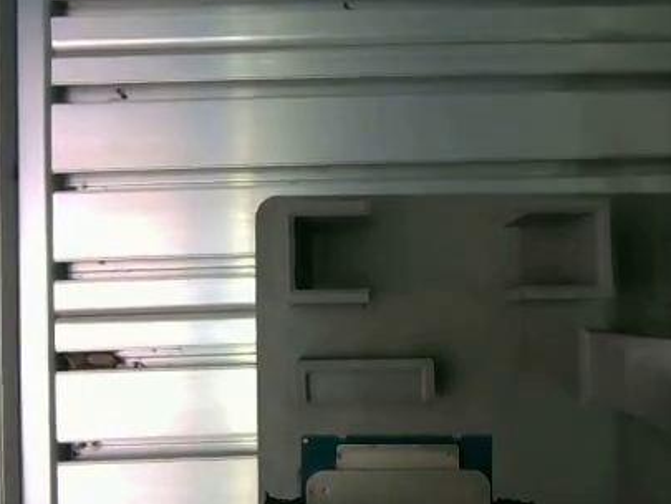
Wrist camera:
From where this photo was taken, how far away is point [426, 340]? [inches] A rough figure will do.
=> about 11 inches
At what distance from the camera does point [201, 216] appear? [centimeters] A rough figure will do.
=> about 29 centimeters
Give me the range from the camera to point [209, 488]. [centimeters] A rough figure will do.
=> about 29 centimeters
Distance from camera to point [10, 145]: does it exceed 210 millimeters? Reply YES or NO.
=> YES
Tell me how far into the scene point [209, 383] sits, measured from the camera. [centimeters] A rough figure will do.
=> about 29 centimeters
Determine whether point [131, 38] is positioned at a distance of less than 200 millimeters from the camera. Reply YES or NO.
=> NO
